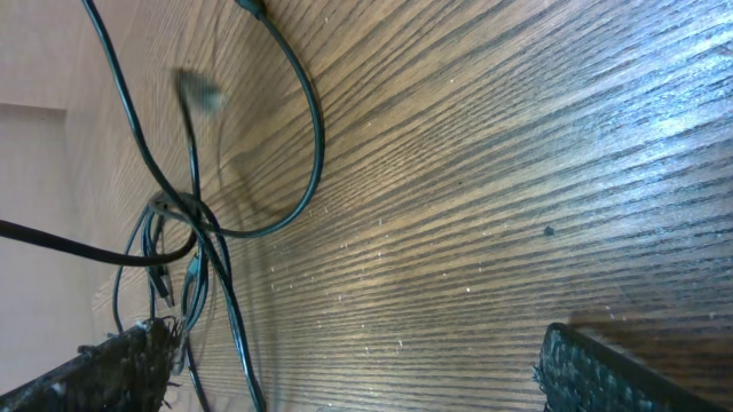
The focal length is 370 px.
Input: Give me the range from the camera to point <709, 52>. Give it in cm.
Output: 8.2 centimetres
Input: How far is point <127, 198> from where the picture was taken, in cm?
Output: 45.6 centimetres
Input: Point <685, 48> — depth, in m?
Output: 0.085 metres
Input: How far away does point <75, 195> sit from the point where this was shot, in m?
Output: 0.756 metres
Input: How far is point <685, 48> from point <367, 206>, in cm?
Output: 11.2 centimetres
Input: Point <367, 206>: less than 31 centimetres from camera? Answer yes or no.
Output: yes
